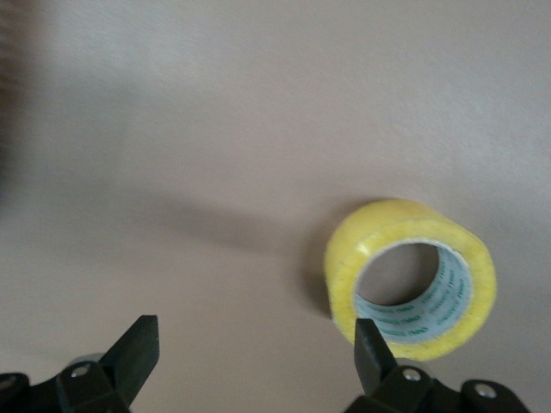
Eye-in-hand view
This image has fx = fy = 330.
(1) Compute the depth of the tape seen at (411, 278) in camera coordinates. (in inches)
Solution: 10.4 in
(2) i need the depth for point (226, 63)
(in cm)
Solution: 23.3 cm
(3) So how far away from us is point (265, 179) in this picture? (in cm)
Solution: 25.3 cm
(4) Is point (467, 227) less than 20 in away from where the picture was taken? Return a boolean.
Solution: true
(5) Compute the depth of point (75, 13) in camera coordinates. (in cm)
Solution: 22.9 cm
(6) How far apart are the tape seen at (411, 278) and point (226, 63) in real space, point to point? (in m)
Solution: 0.215 m
